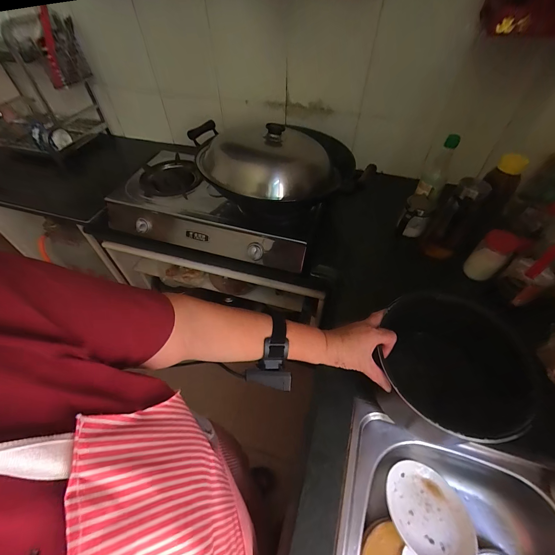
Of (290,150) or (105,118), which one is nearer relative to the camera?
(290,150)

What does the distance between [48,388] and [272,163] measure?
0.645m

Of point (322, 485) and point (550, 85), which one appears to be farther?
point (550, 85)

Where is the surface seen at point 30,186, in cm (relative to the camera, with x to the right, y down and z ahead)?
(-110.0, -40.6, 121.8)

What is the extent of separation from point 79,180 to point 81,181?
11mm

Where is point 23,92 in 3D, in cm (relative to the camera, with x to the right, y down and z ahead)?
(-115.6, -84.2, 124.4)

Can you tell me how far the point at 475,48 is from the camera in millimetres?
684

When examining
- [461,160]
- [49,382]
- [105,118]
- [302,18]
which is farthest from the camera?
[105,118]

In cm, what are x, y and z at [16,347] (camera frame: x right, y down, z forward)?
(-15.3, 4.1, 16.0)

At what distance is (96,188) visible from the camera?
3.685ft

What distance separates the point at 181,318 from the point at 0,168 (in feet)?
4.975

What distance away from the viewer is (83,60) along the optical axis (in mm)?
1070

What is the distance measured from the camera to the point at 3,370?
0.153 meters

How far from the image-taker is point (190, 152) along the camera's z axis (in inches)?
41.74

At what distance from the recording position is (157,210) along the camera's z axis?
903mm

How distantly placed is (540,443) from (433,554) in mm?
265

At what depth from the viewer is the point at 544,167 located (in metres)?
0.715

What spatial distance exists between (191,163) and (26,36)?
0.652m

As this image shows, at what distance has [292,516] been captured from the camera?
42.0 centimetres

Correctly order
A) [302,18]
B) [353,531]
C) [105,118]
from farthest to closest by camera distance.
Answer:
[105,118]
[302,18]
[353,531]

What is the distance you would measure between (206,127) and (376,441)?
3.085ft
